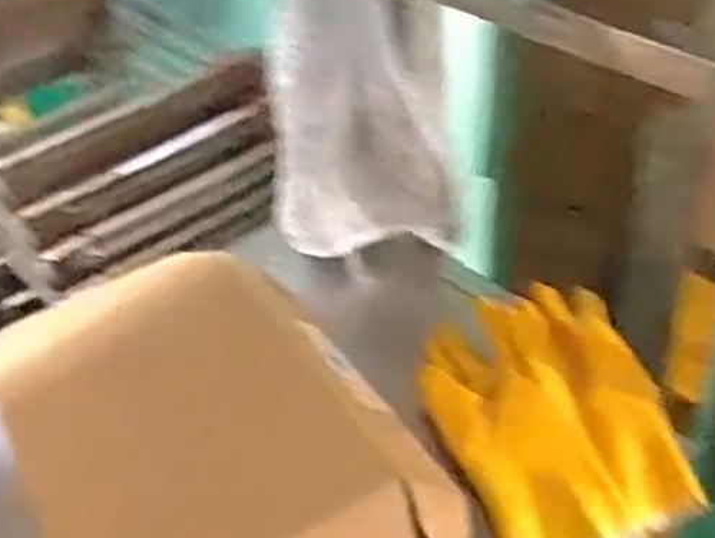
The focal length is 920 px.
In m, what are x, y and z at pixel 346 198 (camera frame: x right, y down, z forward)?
(-0.013, -0.076, 0.996)

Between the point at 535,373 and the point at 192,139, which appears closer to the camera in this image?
the point at 535,373

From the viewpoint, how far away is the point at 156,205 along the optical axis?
3.830ft

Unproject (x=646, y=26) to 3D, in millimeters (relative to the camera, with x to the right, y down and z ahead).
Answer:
(472, -395, 1508)

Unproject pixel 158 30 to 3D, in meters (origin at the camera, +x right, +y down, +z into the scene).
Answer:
(-0.364, -0.435, 1.667)

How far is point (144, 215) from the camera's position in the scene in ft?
3.81

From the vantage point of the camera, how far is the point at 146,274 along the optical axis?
0.88 meters

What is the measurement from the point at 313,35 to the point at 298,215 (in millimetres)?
194

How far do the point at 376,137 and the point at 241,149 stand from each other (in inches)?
12.21

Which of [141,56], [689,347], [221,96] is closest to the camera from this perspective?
[689,347]

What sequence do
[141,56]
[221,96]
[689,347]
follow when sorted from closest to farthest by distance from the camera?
[689,347] < [221,96] < [141,56]

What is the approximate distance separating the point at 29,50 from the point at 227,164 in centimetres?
60.1

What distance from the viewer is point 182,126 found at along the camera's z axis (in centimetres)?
117.0

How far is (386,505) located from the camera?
70.3cm

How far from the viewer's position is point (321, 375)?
0.87 meters

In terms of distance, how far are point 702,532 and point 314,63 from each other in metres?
1.22

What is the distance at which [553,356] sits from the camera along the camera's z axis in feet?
2.86

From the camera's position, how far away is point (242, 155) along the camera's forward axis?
1206 millimetres

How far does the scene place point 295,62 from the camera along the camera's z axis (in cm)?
98.3

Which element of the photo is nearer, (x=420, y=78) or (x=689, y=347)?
(x=689, y=347)

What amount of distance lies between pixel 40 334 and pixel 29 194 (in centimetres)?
24.8

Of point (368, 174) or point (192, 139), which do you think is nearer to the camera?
point (368, 174)

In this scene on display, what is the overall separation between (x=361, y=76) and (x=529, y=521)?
45.3cm
